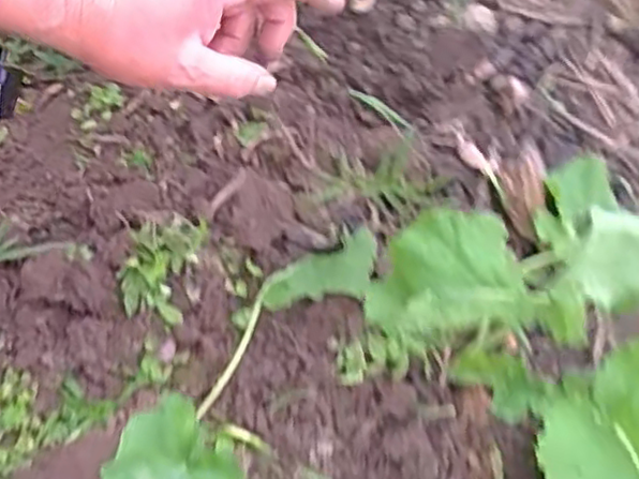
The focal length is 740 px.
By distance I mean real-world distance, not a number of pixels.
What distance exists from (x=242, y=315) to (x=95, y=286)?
0.106 m

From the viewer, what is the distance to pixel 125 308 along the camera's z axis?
51.8 cm

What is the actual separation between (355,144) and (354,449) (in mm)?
232

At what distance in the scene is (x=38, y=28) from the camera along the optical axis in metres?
0.350

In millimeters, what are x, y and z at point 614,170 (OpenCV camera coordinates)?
(247, -59, 634)

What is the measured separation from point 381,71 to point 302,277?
233 mm

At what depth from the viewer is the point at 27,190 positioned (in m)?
0.566

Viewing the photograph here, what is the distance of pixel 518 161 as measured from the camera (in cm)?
59.5

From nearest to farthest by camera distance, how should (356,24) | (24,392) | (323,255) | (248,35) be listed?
(248,35)
(24,392)
(323,255)
(356,24)

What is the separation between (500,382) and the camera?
495mm

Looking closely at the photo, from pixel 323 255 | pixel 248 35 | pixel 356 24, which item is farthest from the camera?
pixel 356 24

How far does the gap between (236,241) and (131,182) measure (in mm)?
93

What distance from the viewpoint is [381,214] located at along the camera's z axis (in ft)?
1.915

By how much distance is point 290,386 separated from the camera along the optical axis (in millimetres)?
541

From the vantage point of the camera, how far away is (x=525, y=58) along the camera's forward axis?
657mm

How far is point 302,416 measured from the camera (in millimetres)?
533

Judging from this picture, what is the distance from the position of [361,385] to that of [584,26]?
0.406 m

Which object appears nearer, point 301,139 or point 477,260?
point 477,260

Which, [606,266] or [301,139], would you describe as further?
[301,139]

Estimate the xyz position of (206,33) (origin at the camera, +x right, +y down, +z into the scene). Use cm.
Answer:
(-5.9, -10.7, 37.5)

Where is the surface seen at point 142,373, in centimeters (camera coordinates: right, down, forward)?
(-12.4, 9.3, 51.5)

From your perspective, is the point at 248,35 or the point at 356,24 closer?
the point at 248,35

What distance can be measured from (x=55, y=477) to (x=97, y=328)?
107mm
